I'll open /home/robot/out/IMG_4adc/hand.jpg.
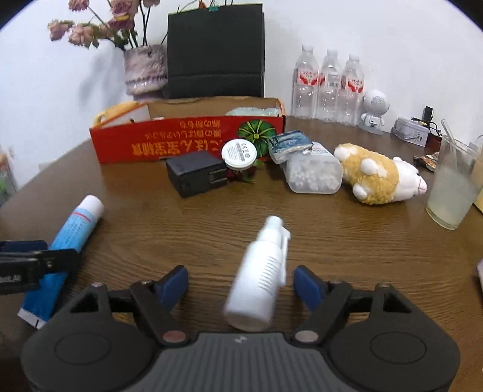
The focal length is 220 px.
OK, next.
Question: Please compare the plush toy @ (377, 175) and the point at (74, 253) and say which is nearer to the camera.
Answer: the point at (74, 253)

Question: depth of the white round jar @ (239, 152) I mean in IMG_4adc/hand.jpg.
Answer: 25.3 centimetres

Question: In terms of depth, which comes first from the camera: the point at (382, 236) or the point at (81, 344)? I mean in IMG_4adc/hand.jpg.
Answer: the point at (81, 344)

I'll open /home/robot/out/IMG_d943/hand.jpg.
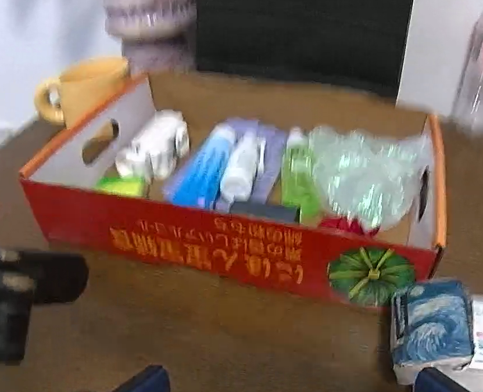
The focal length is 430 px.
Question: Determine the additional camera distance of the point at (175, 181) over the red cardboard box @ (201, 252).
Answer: 10.7 centimetres

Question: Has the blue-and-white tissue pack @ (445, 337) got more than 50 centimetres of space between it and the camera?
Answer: no

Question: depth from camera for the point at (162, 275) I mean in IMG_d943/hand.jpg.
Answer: 33.3 centimetres

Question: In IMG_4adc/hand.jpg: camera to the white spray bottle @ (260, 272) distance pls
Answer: 12.0 centimetres

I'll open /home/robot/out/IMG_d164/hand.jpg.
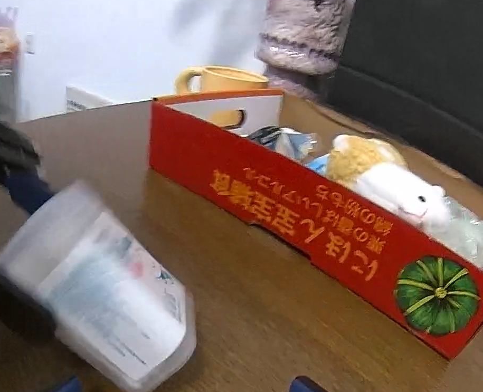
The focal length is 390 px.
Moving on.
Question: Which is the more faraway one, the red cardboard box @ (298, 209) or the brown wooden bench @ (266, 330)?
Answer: the red cardboard box

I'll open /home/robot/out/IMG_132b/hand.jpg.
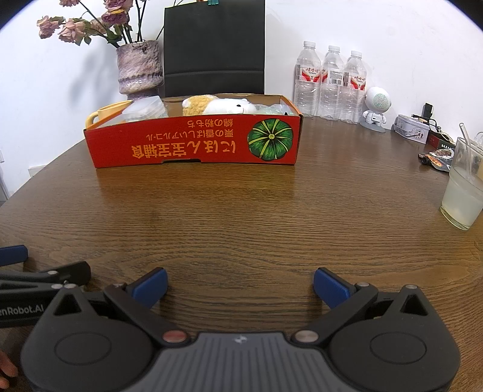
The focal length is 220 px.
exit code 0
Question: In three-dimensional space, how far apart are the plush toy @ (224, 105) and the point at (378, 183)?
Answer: 25.4 centimetres

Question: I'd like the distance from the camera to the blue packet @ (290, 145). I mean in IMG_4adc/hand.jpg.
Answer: 24.0 centimetres

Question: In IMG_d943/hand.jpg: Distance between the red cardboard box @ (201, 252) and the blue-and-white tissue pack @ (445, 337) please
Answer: 17.7 centimetres

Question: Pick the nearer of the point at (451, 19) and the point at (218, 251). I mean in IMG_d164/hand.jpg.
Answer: the point at (218, 251)

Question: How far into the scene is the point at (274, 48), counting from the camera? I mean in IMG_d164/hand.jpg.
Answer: 58.4 centimetres

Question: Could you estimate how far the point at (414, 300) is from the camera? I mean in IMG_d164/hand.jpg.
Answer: 24.3 centimetres

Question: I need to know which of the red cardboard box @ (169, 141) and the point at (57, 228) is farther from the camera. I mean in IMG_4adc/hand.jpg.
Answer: the red cardboard box @ (169, 141)

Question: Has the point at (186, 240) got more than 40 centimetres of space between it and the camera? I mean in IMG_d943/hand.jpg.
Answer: no

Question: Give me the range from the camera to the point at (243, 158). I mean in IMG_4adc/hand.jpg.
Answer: 25.1 centimetres

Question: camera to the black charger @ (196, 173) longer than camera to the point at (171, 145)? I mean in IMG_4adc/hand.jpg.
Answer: no

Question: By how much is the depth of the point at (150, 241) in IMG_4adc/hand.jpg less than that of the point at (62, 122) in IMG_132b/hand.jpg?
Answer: 45.1 centimetres

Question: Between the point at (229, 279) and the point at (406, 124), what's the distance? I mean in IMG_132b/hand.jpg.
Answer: 69.7 centimetres

